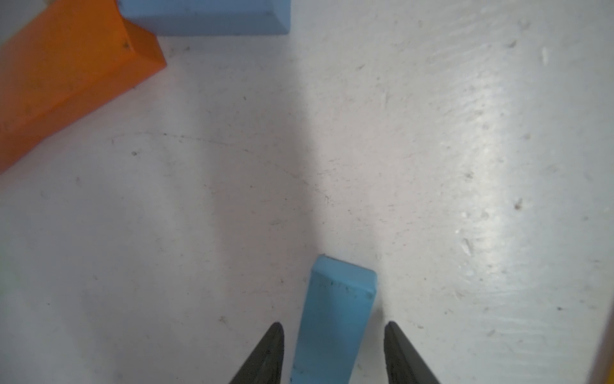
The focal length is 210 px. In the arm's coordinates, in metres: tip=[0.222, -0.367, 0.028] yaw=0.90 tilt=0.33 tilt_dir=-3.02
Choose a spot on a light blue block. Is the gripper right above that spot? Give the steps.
Light blue block: pixel (338, 299)
Going straight down, the gripper lands at: (323, 325)
Offset right in the picture ≈ 0.007 m
Offset up in the picture ≈ 0.016 m
Picture right, in the arm's axes = (cos(yaw), sin(yaw)) = (cos(0.90), sin(0.90)) = (0.622, 0.783)
Picture up, in the arm's axes = (-sin(yaw), cos(yaw)) = (-0.783, 0.622)
Move = offset right · picture right + offset up · picture up = 0.007 · (0.622, 0.783) + 0.016 · (-0.783, 0.622) = (-0.008, 0.015) m
Target = tip + move = (0.222, -0.367) + (-0.008, 0.015) = (0.214, -0.352) m
Distance to move = √((-0.008)² + 0.015²) = 0.017 m
Lined up (within 0.02 m)? 0.017 < 0.02, so yes
